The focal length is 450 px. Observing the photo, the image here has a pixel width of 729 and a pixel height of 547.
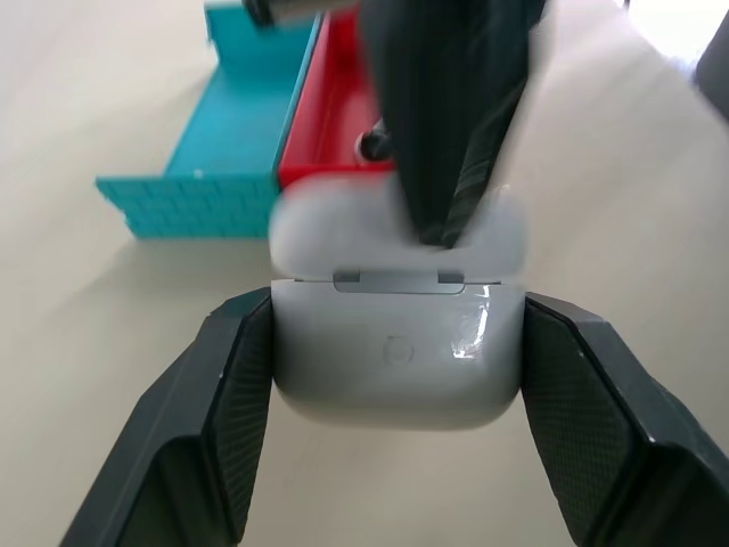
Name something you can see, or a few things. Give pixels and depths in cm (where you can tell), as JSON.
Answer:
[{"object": "blue tray", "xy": [229, 158]}, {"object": "shallow red tray", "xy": [332, 107]}, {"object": "white case", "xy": [396, 364], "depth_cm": 8.5}]

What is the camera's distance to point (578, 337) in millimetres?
72

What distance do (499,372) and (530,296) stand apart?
19 mm

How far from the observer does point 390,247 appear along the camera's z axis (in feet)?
0.28

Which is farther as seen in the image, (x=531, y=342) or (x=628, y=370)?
(x=531, y=342)

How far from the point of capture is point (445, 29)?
6.4 cm

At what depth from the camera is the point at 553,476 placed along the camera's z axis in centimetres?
7.8

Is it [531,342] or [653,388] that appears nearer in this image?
[653,388]

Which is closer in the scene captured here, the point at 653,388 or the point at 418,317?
the point at 653,388

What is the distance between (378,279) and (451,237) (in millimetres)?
16

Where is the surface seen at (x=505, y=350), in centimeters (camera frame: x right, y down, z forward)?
(2.7, 1.4, 8.6)

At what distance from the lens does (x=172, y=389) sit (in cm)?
6.5

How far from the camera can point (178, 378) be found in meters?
0.07

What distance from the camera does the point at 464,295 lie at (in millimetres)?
85

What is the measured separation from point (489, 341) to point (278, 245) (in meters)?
0.04

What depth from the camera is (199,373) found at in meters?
0.07

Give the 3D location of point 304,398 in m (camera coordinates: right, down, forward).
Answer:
(-0.012, 0.024, 0.090)
